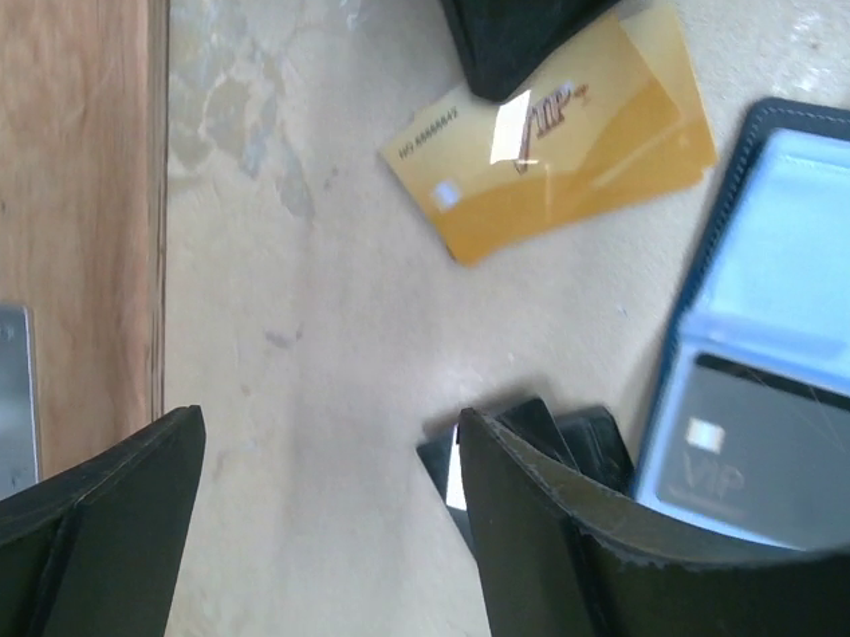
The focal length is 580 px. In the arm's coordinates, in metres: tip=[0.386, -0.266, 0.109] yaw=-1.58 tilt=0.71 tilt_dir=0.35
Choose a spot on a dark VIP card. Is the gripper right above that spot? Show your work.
Dark VIP card: pixel (790, 464)
Spot straight below the gripper: (401, 345)
Offset right in the image: about 0.136 m
Offset up in the image: about -0.029 m
Image right, in the arm's axes = (cos(yaw), sin(yaw)) = (cos(-1.58), sin(-1.58)) = (-0.009, -1.000)
Image up, in the arm's axes = (-sin(yaw), cos(yaw)) = (1.000, -0.009)
Move = offset right * image right + offset up * image up = 0.136 * (-0.009, -1.000) + (-0.029) * (1.000, -0.009) = (-0.030, -0.136) m
New position = tip + move = (0.386, -0.266) + (-0.030, -0.136) = (0.356, -0.402) m
Length of the move = sqrt((-0.030)^2 + (-0.136)^2) = 0.139 m
Lined up (within 0.02 m)? 0.139 >= 0.02, so no
